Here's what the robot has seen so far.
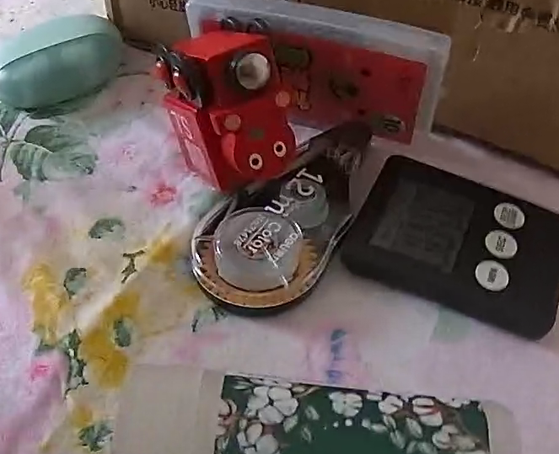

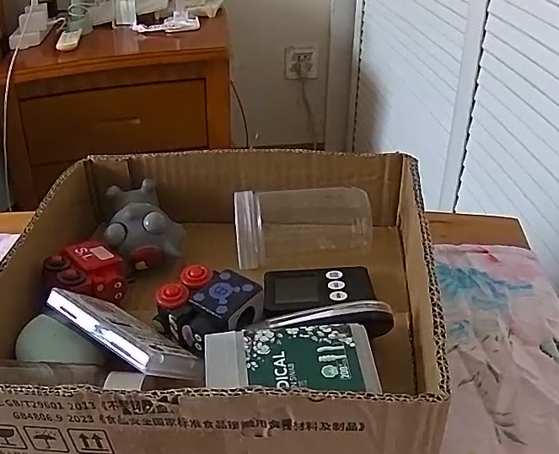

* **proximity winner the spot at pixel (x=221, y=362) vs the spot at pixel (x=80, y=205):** the spot at pixel (x=221, y=362)
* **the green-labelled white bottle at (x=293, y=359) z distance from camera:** 29.9 cm
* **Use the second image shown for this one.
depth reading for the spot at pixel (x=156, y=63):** 116.4 cm
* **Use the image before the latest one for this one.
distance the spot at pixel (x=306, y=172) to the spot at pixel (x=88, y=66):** 10.6 cm
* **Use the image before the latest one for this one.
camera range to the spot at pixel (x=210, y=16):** 20.4 cm
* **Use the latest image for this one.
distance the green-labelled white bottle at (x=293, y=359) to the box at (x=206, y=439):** 5.9 cm
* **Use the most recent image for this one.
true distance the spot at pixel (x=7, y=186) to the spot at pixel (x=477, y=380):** 111.9 cm
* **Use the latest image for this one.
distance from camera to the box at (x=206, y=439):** 26.6 cm
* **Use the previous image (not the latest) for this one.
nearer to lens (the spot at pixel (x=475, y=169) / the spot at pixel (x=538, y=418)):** the spot at pixel (x=538, y=418)
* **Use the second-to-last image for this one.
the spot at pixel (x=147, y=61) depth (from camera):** 26.8 cm
